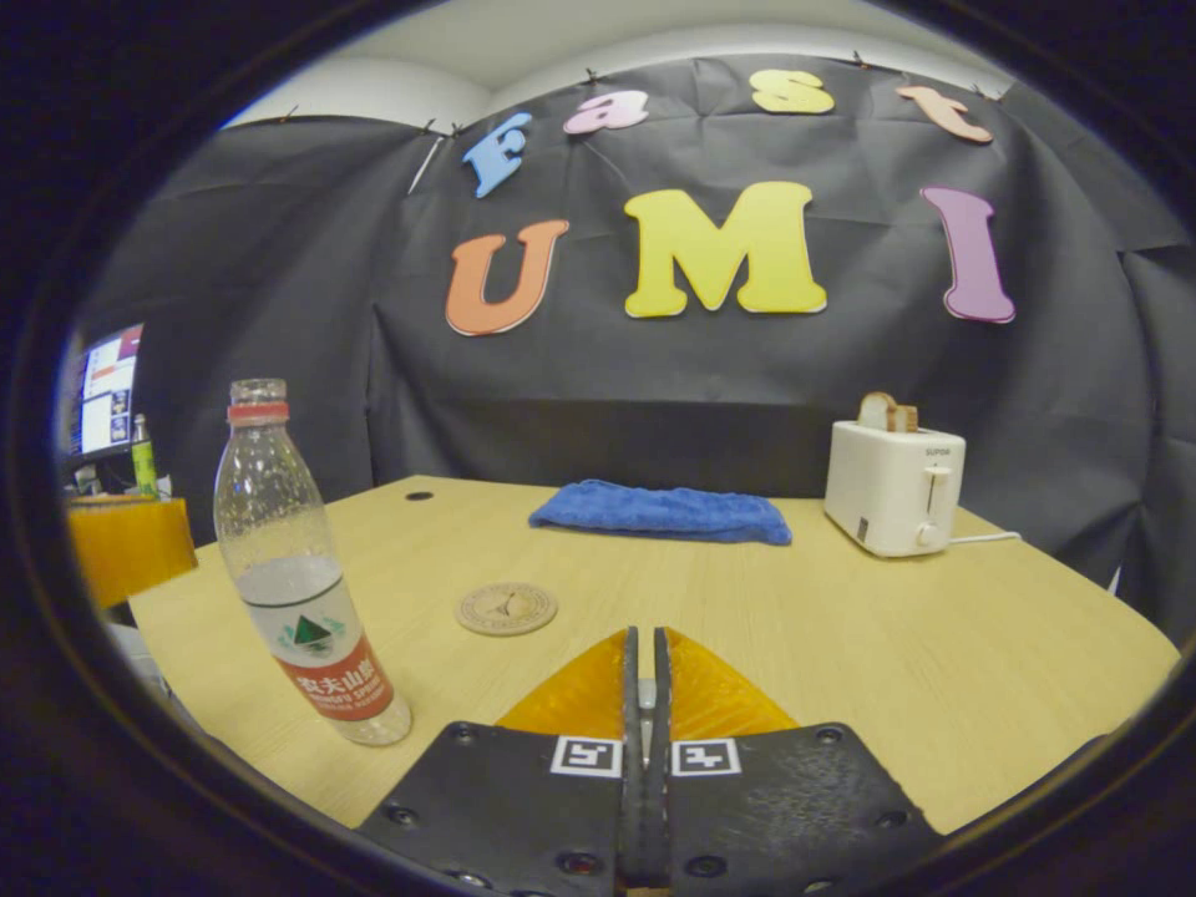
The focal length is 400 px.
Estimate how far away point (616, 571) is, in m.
0.41
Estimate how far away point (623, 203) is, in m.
0.66
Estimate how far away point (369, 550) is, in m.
0.40
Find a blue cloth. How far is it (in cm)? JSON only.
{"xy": [596, 506], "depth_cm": 57.6}
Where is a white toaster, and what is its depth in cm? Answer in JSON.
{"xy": [895, 471], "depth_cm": 39.5}
